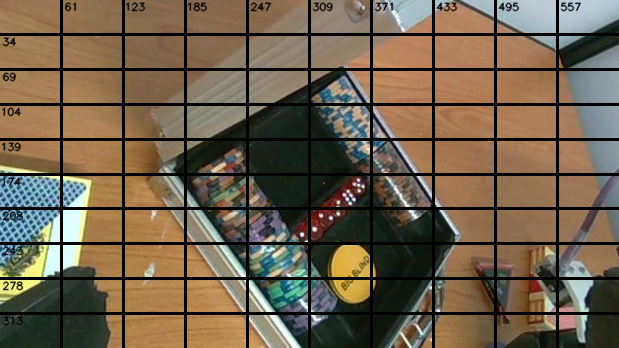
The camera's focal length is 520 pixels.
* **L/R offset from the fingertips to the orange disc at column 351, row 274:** 5 mm to the right
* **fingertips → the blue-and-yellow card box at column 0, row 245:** 253 mm
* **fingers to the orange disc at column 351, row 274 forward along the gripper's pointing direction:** 255 mm
